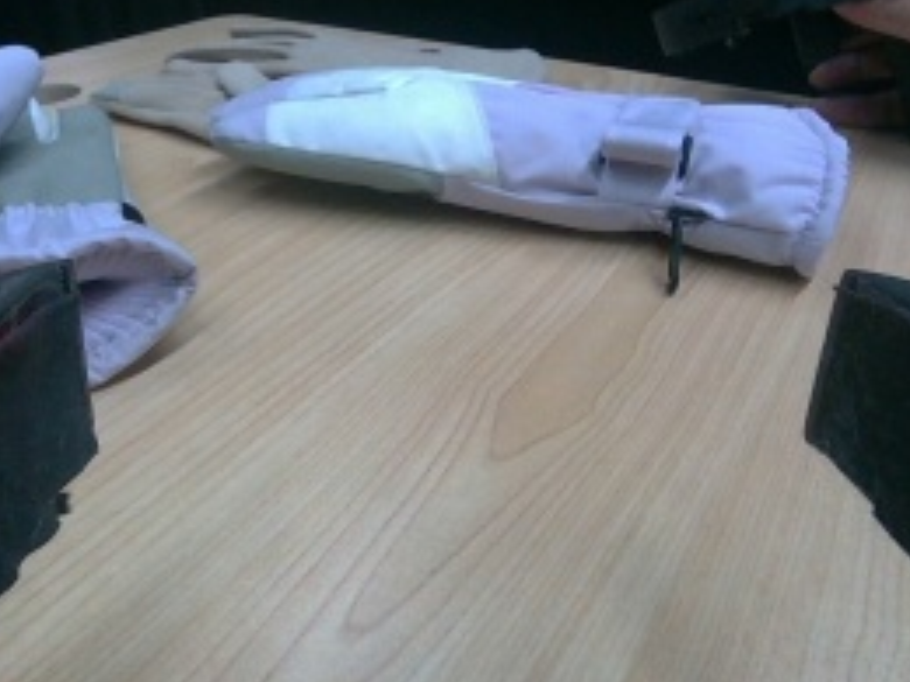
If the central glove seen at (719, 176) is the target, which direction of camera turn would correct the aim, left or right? Right.
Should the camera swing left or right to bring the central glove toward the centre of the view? Right.
